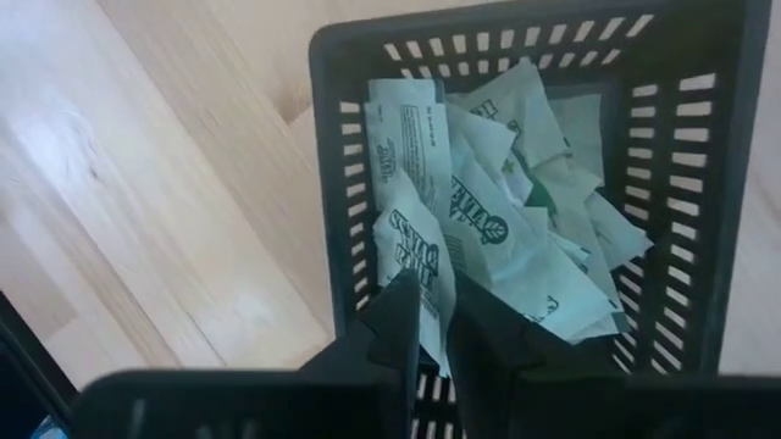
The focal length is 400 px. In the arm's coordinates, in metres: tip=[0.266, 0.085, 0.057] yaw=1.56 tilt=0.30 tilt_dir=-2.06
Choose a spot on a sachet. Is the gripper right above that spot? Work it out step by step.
Sachet: pixel (413, 249)
Where the gripper would land: (454, 227)
Error right in the picture ≈ -0.008 m
Error up in the picture ≈ 0.004 m
Picture right, in the arm's axes = (cos(yaw), sin(yaw)) = (cos(1.56), sin(1.56)) = (0.011, 1.000)
Picture up, in the arm's axes = (-sin(yaw), cos(yaw)) = (-1.000, 0.011)
Move = error right × picture right + error up × picture up = -0.008 × (0.011, 1.000) + 0.004 × (-1.000, 0.011) = (-0.004, -0.008) m
Goal = tip + move = (0.266, 0.085) + (-0.004, -0.008) = (0.262, 0.077) m
Length of the move = √((-0.004)² + (-0.008)²) = 0.009 m
Lined up (within 0.02 m)? 0.009 < 0.02, so yes
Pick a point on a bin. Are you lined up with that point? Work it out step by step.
Bin: pixel (338, 183)
Where the gripper would land: (454, 227)
Error right in the picture ≈ -0.032 m
Error up in the picture ≈ 0.025 m
Picture right, in the arm's axes = (cos(yaw), sin(yaw)) = (cos(1.56), sin(1.56)) = (0.011, 1.000)
Picture up, in the arm's axes = (-sin(yaw), cos(yaw)) = (-1.000, 0.011)
Move = error right × picture right + error up × picture up = -0.032 × (0.011, 1.000) + 0.025 × (-1.000, 0.011) = (-0.025, -0.032) m
Goal = tip + move = (0.266, 0.085) + (-0.025, -0.032) = (0.241, 0.053) m
Length of the move = √((-0.025)² + (-0.032)²) = 0.041 m
Lined up (within 0.02 m)? 0.041 ≥ 0.02, so no
